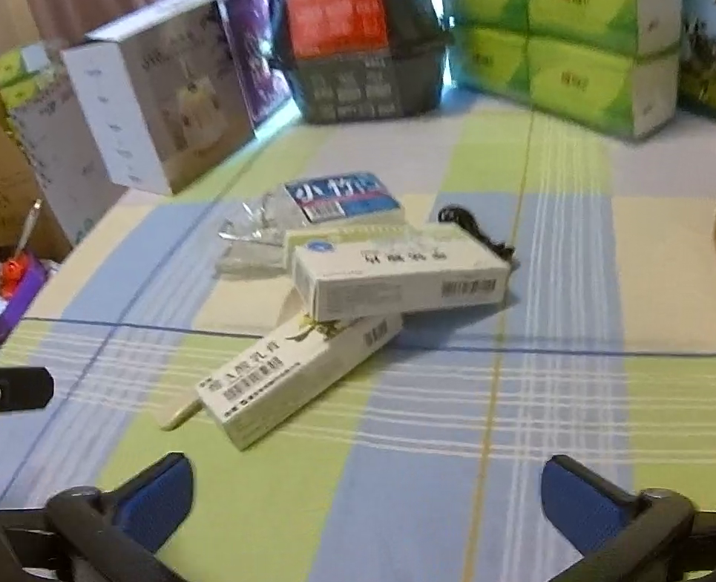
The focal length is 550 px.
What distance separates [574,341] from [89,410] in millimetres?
318

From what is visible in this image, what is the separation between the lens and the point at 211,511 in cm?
26.7

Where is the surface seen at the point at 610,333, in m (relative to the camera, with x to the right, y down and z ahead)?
(0.151, 0.024, 0.308)

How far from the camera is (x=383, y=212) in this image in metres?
0.395

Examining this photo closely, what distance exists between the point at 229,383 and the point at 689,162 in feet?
1.421

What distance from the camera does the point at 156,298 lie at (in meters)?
0.427

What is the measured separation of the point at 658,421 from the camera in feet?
0.838

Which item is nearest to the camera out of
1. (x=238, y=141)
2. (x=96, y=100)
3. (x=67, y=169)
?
(x=96, y=100)

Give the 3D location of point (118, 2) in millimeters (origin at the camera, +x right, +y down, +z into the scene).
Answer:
(-759, -927, 1482)

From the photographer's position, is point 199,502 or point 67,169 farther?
point 67,169

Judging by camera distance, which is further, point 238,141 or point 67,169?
point 67,169

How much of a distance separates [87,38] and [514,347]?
50.5 centimetres

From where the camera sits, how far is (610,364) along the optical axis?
11.47 inches

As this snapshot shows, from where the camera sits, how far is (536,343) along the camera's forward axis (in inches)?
12.42

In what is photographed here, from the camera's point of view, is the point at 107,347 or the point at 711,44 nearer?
the point at 107,347

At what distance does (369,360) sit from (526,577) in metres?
0.162

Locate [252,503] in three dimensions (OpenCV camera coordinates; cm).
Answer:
(-5.5, 10.8, 26.8)

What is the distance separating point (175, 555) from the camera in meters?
0.248

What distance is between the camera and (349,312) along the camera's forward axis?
11.90 inches

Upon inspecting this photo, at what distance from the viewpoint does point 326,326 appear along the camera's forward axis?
32.2cm

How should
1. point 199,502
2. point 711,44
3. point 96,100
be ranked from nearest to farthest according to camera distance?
point 199,502
point 711,44
point 96,100

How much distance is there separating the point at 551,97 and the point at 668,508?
0.530 m

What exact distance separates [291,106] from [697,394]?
0.595 metres
